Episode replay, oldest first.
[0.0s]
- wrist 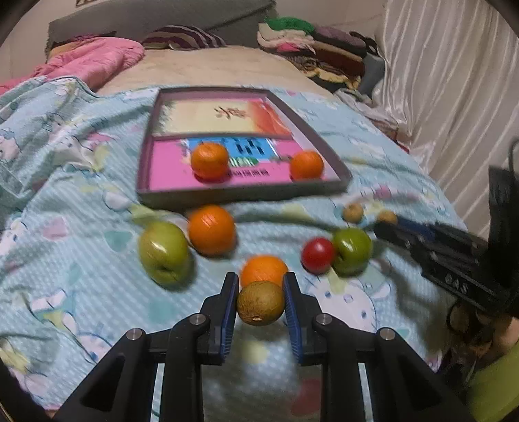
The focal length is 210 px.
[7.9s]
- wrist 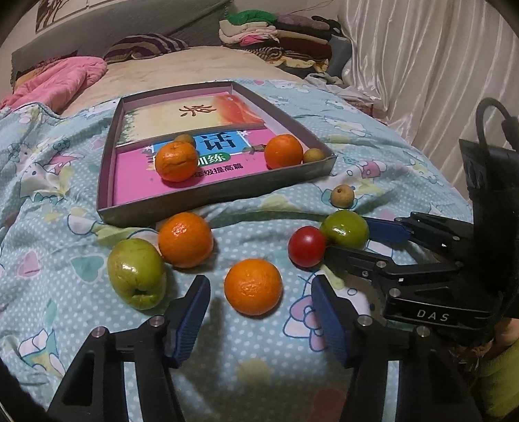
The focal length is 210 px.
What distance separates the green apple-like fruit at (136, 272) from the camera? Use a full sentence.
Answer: Measured from the camera, the green apple-like fruit at (136, 272) is 0.102 m away.
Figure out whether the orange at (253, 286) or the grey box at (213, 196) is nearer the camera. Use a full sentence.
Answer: Between the grey box at (213, 196) and the orange at (253, 286), the lens is nearest to the orange.
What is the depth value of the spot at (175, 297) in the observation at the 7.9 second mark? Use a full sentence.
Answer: The depth of the spot at (175, 297) in the observation at the 7.9 second mark is 0.125 m.
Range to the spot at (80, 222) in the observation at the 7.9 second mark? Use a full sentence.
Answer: Relative to the camera, the spot at (80, 222) in the observation at the 7.9 second mark sits at a depth of 0.121 m.
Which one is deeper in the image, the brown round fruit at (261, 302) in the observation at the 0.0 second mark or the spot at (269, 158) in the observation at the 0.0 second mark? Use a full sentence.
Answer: Comparing the spot at (269, 158) in the observation at the 0.0 second mark with the brown round fruit at (261, 302) in the observation at the 0.0 second mark, the object at greater depth is the spot at (269, 158) in the observation at the 0.0 second mark.
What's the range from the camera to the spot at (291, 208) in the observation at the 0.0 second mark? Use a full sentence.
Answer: The picture puts the spot at (291, 208) in the observation at the 0.0 second mark at a depth of 0.191 m.
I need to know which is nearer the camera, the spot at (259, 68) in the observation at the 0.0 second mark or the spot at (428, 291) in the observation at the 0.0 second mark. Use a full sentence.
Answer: Depth-wise, of the spot at (259, 68) in the observation at the 0.0 second mark and the spot at (428, 291) in the observation at the 0.0 second mark, the nearer is the spot at (428, 291) in the observation at the 0.0 second mark.
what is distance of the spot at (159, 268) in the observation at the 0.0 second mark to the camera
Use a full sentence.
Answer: The spot at (159, 268) in the observation at the 0.0 second mark sits 0.126 m from the camera.
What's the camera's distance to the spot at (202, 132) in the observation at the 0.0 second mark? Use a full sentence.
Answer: From where the picture was taken, the spot at (202, 132) in the observation at the 0.0 second mark is about 0.269 m away.
